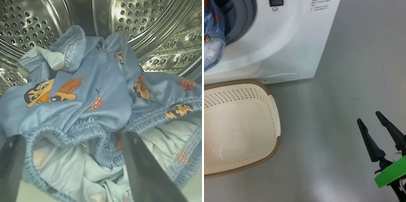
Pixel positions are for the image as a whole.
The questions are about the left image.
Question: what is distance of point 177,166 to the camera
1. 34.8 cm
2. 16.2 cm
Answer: 2

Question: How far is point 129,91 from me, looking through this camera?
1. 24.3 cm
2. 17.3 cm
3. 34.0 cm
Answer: 2

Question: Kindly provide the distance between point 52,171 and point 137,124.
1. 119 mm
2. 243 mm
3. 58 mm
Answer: 3

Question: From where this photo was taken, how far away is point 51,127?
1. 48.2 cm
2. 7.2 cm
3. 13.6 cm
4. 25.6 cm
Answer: 3

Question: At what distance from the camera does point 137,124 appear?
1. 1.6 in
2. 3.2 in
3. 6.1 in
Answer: 3

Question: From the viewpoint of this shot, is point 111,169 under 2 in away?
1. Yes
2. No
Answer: 2

